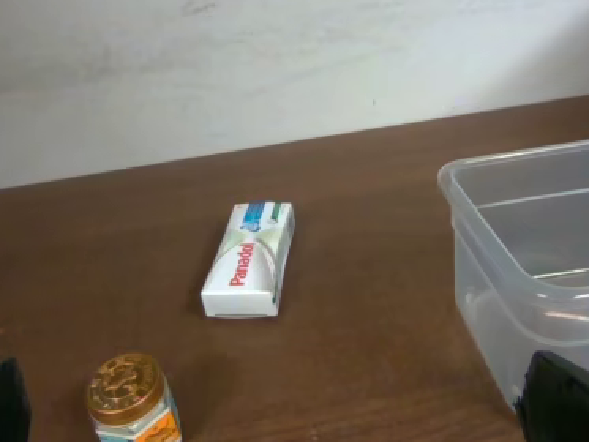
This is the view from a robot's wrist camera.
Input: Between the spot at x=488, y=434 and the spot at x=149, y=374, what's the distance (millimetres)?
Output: Roughly 177 mm.
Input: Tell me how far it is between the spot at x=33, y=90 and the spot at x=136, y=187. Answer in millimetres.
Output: Roughly 158 mm.
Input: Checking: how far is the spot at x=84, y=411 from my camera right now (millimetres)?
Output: Roughly 312 mm.
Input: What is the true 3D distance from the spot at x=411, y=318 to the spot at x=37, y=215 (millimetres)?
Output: Roughly 410 mm.
